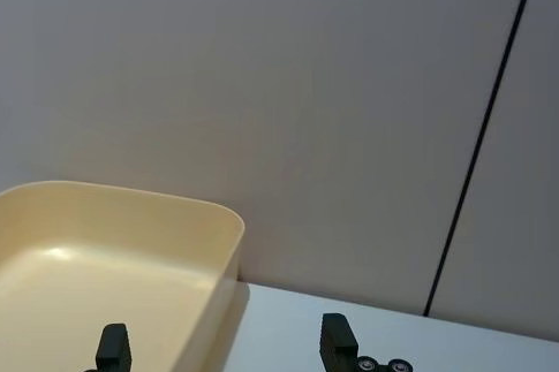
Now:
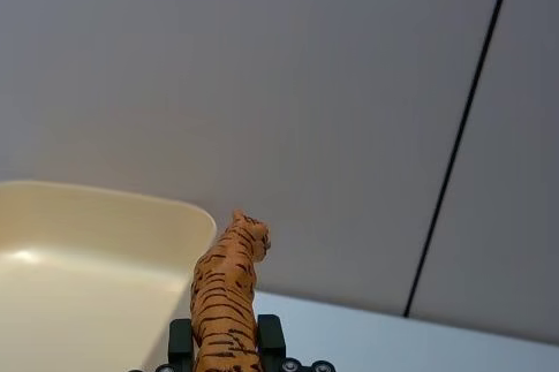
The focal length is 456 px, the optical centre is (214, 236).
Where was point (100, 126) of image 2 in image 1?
[135, 129]
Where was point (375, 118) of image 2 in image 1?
[399, 123]
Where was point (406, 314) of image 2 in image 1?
[426, 314]
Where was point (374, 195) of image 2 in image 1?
[396, 197]
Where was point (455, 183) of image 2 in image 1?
[476, 186]
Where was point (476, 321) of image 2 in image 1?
[495, 321]
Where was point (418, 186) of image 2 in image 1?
[440, 188]
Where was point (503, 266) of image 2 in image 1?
[521, 267]
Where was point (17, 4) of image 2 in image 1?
[62, 15]
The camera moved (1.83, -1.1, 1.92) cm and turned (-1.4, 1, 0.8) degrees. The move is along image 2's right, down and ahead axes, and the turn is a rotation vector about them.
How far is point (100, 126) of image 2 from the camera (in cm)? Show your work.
Match in image 1: (135, 129)
Lens distortion: small
Without the rotation = (135, 129) rotated by (1.4, -1, -0.8) degrees = (125, 118)
Disparity in x = 125 − 100 = 25 px
Pixels from centre = 125 − 214 = -89 px
Depth = (focal length × move right − pixels from centre × move ahead) / disparity = (456 × 1.83 − (-89) × 1.92) / 25 = (834.48 − (-170.88)) / 25 = 1005.36 / 25 = 40.2 cm
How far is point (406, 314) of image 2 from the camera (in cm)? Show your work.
Match in image 1: (426, 314)
Lens distortion: small
Without the rotation = (426, 314) rotated by (1.4, -1, -0.8) degrees = (417, 299)
Disparity in y = 299 − 314 = -15 px
Pixels from centre = 299 − 236 = 63 px
Depth = (focal length × move down − pixels from centre × move ahead) / disparity = (456 × (-1.1) − 63 × 1.92) / (-15) = (-501.6 − 120.96) / (-15) = -622.56 / (-15) = 41.5 cm
